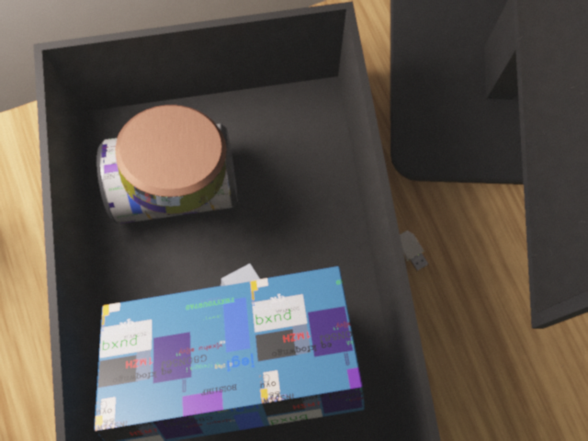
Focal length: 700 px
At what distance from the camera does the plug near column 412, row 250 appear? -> 24.9 inches.
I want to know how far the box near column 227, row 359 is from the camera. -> 18.9 inches.
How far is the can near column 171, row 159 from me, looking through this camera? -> 21.1 inches.
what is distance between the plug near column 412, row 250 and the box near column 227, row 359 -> 8.9 inches.
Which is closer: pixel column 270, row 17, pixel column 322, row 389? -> Pixel column 322, row 389.
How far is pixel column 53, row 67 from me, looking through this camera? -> 23.3 inches.
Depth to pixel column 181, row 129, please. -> 21.6 inches.
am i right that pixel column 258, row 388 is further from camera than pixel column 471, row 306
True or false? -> False.
